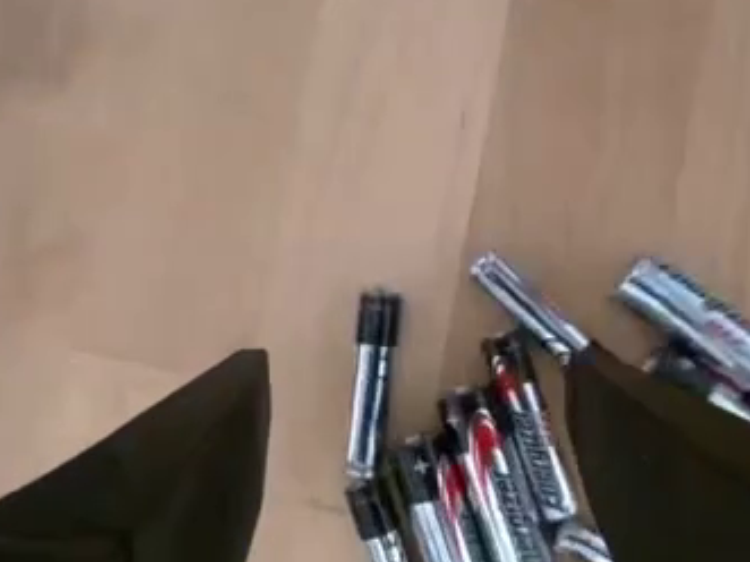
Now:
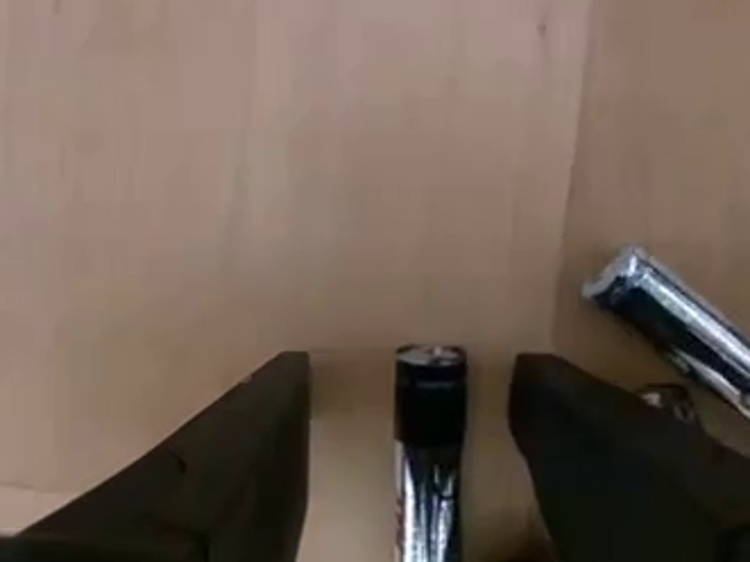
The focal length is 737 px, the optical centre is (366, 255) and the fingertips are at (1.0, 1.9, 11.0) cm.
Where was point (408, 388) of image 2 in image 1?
[363, 309]
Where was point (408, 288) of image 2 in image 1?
[374, 258]
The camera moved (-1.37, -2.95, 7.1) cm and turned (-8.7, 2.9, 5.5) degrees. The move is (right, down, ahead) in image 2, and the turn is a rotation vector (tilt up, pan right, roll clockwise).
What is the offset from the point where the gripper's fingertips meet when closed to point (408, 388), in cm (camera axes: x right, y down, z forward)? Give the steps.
Same point in image 1: (363, 309)
Lens distortion: small
With the camera's turn undone = (363, 309) rotated by (8.7, -2.9, -5.5) degrees = (325, 199)
Parallax in y = 199 − 388 = -189 px
Pixels from centre = 199 − 255 = -56 px
Depth = (focal length × move down − pixels from centre × move ahead) / parallax = (737 × (-2.95) − (-56) × 7.1) / (-189) = (-2174.15 − (-397.6)) / (-189) = -1776.55 / (-189) = 9.4 cm
Right of the camera = (x − centre x) × depth / focal length = (408 − 366) × 9.4 / 737 = 0.5 cm
Down from the camera = (y − centre y) × depth / focal length = (388 − 255) × 9.4 / 737 = 1.7 cm
From the fingertips = (right, down, depth) − fingertips = (0.5, 1.7, 9.4) − (1.0, 1.9, 11.0) = (-0.5, -0.2, -1.6) cm
Between the fingers? yes
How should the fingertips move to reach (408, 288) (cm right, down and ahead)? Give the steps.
Same point in image 1: (374, 258)
Lens distortion: small
With the camera's turn undone = (374, 258) rotated by (8.7, -2.9, -5.5) degrees = (331, 146)
Parallax in y = 146 − 288 = -142 px
Pixels from centre = 146 − 255 = -109 px
Depth = (focal length × move down − pixels from centre × move ahead) / parallax = (737 × (-2.95) − (-109) × 7.1) / (-142) = (-2174.15 − (-773.9)) / (-142) = -1400.25 / (-142) = 9.9 cm
Right of the camera = (x − centre x) × depth / focal length = (408 − 366) × 9.9 / 737 = 0.6 cm
Down from the camera = (y − centre y) × depth / focal length = (288 − 255) × 9.9 / 737 = 0.4 cm
From the fingertips = (right, down, depth) − fingertips = (0.6, 0.4, 9.9) − (1.0, 1.9, 11.0) = (-0.4, -1.5, -1.1) cm
Between the fingers? maybe
